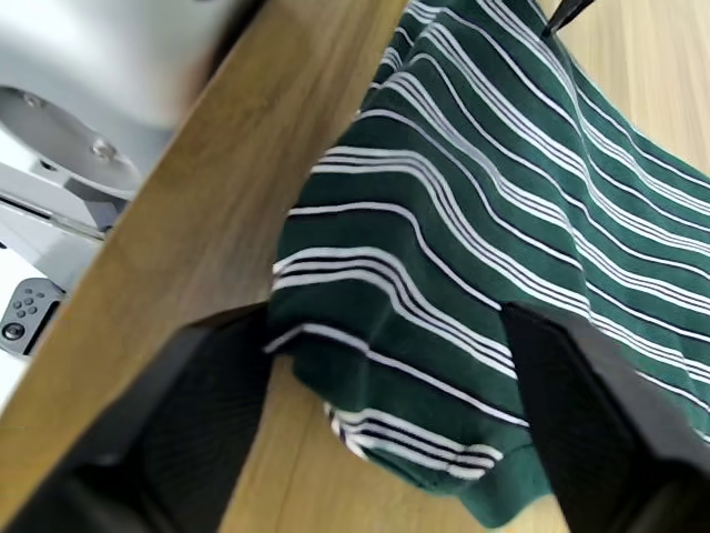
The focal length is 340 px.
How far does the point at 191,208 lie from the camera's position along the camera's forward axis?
0.320ft

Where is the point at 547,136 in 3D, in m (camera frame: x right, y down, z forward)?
(0.093, -0.077, 0.171)

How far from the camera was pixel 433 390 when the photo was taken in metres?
0.113

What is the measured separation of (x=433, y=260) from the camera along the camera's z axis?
125mm

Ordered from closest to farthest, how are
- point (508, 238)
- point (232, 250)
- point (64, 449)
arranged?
1. point (64, 449)
2. point (232, 250)
3. point (508, 238)

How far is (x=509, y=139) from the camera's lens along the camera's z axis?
0.161 m

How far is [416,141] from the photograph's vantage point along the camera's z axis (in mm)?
132

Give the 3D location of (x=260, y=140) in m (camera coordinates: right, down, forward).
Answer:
(-0.034, -0.049, 0.111)

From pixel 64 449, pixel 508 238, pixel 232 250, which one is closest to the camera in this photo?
pixel 64 449

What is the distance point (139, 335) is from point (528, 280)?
0.134m

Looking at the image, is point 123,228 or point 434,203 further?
point 434,203

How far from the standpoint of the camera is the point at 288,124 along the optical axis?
0.387ft

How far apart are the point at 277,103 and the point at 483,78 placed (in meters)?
0.102

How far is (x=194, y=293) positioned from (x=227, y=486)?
0.162 feet

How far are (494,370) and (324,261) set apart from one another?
0.241 ft

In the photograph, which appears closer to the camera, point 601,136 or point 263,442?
point 263,442

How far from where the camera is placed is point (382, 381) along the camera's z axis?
10.2 cm

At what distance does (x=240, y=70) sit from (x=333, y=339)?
3.83 inches

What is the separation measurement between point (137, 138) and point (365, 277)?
97mm

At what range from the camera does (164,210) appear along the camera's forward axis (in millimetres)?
94

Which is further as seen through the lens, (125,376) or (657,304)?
(657,304)

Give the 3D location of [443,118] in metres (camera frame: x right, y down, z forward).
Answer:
(0.034, -0.073, 0.146)

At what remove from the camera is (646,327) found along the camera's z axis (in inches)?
6.81
